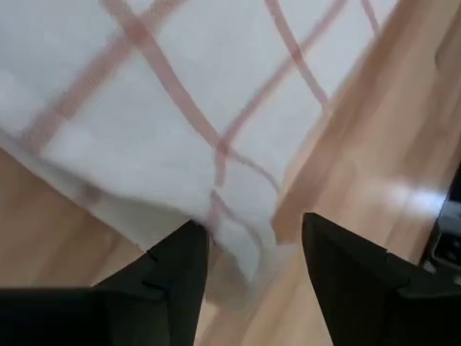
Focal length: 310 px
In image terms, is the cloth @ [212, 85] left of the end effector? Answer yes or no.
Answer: yes
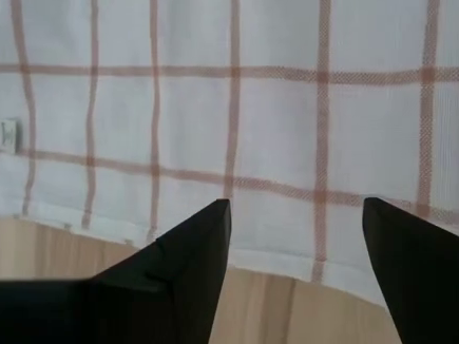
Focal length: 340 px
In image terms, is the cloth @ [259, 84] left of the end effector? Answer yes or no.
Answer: yes
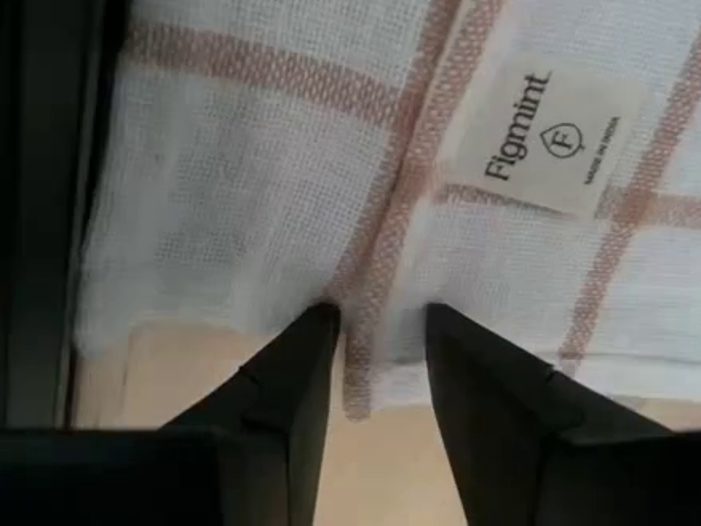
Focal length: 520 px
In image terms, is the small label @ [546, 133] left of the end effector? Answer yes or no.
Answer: no
